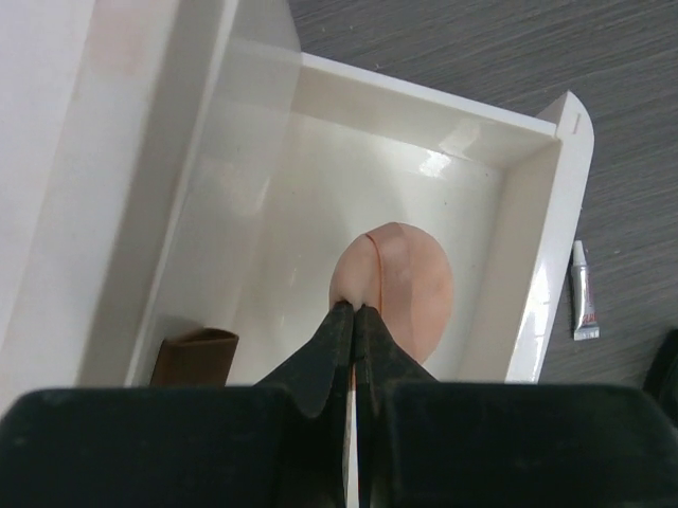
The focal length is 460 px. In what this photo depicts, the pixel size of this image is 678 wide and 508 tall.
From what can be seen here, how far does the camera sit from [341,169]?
0.827 feet

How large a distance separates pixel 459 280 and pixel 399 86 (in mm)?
116

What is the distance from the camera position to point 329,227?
252 mm

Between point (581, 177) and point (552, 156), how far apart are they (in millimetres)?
15

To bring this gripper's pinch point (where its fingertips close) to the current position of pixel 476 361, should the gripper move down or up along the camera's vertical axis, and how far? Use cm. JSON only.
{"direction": "down", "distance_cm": 3.6}

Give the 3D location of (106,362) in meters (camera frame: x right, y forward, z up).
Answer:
(-0.051, 0.103, -0.024)

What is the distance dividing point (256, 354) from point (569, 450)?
233 millimetres

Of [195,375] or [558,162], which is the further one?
[558,162]

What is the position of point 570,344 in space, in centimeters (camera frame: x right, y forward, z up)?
(16.8, 32.2, -6.6)

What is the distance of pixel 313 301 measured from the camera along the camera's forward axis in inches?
9.92

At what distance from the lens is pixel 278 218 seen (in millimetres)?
250

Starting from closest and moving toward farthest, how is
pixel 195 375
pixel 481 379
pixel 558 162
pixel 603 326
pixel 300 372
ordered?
pixel 300 372 < pixel 195 375 < pixel 558 162 < pixel 481 379 < pixel 603 326

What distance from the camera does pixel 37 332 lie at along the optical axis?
3.66 inches

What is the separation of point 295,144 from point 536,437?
23.6 centimetres

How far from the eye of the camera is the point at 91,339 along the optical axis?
95mm

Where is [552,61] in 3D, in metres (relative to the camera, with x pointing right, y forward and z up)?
(0.157, 0.328, 0.141)

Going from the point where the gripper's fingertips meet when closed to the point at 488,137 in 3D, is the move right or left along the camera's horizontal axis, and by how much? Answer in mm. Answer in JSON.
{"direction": "right", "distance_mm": 64}

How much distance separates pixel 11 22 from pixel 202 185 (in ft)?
0.172

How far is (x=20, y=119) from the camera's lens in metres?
0.103

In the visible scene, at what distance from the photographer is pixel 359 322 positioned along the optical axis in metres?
0.122

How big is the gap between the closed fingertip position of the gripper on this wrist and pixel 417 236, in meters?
0.033

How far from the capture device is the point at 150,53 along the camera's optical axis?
0.303ft

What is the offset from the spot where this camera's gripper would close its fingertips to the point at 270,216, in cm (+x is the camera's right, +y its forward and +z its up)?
(-4.1, 10.1, 3.9)

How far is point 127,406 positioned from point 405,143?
0.234m

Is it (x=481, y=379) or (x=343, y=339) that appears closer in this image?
(x=343, y=339)

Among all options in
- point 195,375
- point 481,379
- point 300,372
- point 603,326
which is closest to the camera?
point 300,372

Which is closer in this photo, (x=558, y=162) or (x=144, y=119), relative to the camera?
(x=144, y=119)
